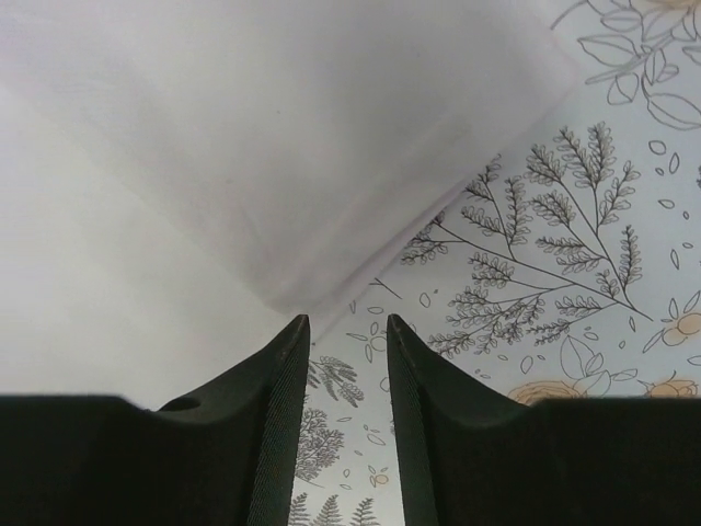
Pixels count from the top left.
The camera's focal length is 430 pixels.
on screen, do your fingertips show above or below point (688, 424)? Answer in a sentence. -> In the frame, the fingertips are above point (688, 424).
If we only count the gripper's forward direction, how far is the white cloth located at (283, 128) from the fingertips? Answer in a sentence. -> The axial distance from the jaws to the white cloth located at (283, 128) is 4.8cm.
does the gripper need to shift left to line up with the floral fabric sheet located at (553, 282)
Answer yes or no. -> No.
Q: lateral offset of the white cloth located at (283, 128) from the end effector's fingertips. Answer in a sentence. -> I need to move sideways to line up with the white cloth located at (283, 128), and the move is 2.2cm left.
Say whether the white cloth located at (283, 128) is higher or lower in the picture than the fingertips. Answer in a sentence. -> The white cloth located at (283, 128) is higher in the picture.
